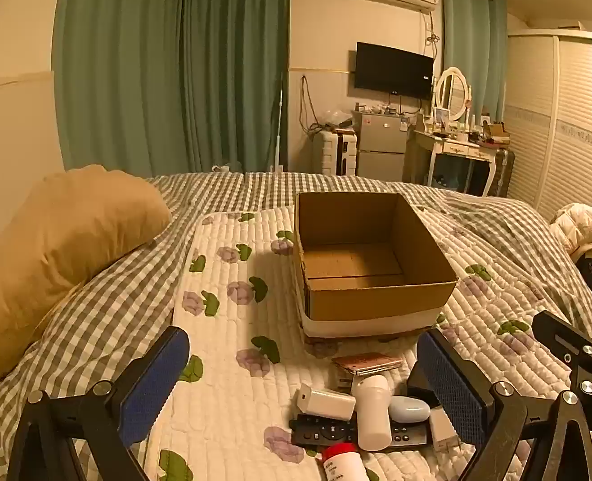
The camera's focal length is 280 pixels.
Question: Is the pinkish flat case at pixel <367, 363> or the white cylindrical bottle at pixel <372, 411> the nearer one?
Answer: white cylindrical bottle

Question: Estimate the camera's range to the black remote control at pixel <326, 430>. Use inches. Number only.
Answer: 9.1

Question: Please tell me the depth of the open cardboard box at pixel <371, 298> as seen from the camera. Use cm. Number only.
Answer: 28.8

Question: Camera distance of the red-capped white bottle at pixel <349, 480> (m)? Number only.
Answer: 0.165

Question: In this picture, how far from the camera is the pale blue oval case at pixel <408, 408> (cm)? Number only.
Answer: 24.2

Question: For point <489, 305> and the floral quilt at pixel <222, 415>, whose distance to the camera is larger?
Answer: point <489, 305>

